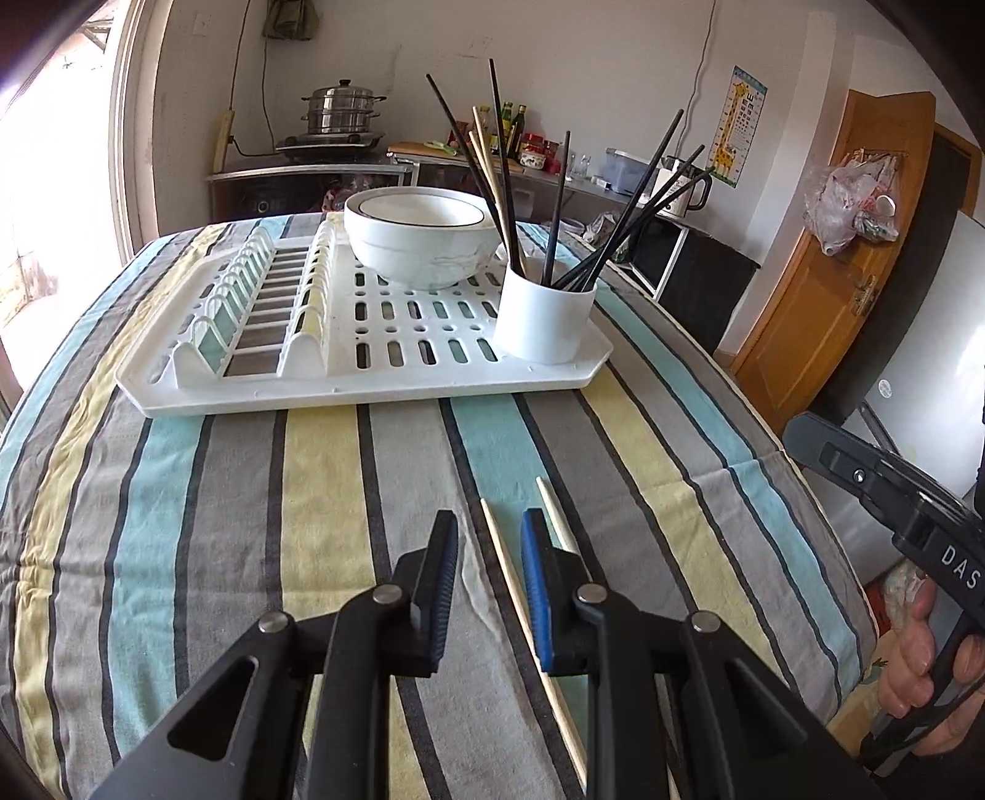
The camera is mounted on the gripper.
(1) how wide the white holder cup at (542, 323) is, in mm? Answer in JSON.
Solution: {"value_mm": 67}
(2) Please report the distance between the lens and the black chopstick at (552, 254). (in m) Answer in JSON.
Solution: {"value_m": 0.276}
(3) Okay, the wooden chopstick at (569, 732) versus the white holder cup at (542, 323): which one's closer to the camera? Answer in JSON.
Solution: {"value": "wooden chopstick"}
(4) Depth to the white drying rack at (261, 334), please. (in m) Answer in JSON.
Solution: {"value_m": 0.249}
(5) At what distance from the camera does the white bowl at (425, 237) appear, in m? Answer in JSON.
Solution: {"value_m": 0.264}
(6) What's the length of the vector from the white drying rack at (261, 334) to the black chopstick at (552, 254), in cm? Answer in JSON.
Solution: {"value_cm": 23.5}
